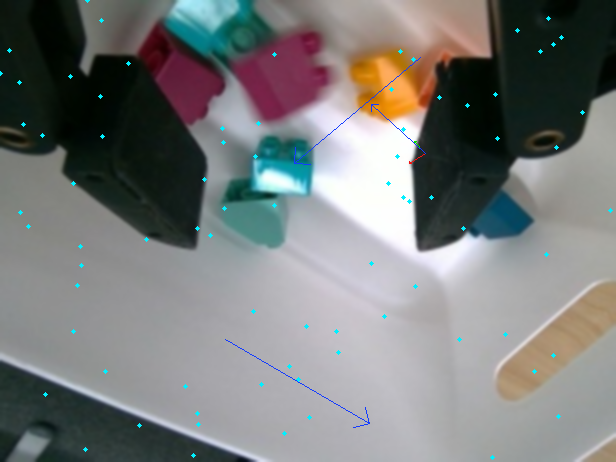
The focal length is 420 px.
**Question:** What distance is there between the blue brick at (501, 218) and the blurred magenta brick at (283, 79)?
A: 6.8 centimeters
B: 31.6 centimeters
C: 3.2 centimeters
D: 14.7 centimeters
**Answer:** D

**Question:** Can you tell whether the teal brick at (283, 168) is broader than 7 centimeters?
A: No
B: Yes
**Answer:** A

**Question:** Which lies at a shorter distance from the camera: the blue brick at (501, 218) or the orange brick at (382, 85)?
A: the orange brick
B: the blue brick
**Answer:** A

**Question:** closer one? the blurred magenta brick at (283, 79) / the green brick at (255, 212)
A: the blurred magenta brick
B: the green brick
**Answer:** A

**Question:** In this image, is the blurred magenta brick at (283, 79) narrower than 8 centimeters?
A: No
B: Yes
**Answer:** B

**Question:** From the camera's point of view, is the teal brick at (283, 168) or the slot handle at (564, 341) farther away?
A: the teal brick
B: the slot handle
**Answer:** B

